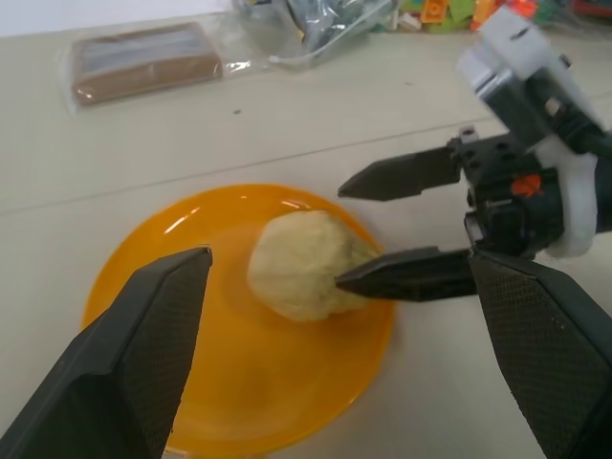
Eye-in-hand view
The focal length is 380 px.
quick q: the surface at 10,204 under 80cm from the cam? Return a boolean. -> true
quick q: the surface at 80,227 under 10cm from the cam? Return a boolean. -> false
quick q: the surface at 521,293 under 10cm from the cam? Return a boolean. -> true
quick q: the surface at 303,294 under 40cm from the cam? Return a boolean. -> true
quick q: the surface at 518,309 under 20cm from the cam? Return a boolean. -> true
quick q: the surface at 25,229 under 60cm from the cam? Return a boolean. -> true
